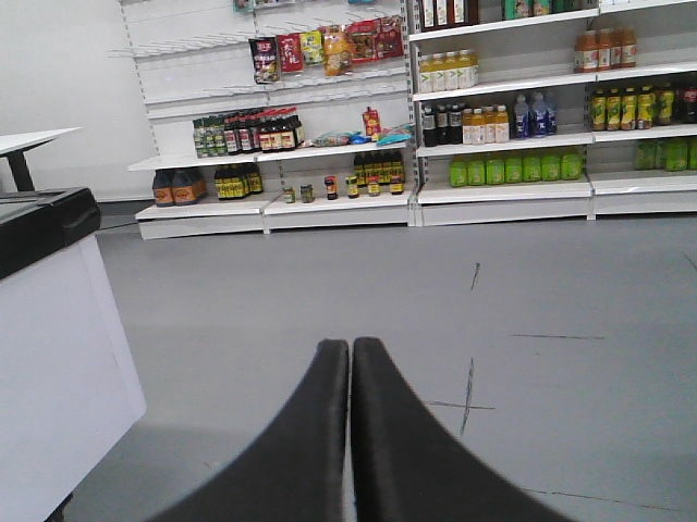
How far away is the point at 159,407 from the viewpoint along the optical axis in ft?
5.667

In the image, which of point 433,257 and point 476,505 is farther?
point 433,257

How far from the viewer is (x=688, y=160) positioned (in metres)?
2.758

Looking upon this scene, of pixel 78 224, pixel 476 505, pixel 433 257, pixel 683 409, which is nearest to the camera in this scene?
pixel 476 505

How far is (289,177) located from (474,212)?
4.107 ft

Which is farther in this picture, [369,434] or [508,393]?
[508,393]

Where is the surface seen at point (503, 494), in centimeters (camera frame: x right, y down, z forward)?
(1.9, 3.0, 6.5)

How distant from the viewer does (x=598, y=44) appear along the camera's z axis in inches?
104.08

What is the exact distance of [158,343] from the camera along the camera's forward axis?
7.010 feet

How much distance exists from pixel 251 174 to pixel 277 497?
3541 mm

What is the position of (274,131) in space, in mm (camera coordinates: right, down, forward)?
(-416, -658, 3136)

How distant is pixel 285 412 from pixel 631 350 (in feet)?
6.099

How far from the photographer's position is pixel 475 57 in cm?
279.8

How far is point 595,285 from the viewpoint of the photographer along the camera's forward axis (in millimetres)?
2109

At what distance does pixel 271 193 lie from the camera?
356.3 centimetres

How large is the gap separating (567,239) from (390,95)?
132.3 cm

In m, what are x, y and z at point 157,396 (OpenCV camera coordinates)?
(-0.622, 0.503, 1.787)

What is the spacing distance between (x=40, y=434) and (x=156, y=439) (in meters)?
0.691

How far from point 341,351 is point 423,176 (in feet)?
10.577

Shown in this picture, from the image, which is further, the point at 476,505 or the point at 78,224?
the point at 78,224

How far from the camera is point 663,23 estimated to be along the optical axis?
2670 mm

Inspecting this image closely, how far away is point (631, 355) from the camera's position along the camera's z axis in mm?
1663

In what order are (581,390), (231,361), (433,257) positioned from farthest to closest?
1. (433,257)
2. (231,361)
3. (581,390)
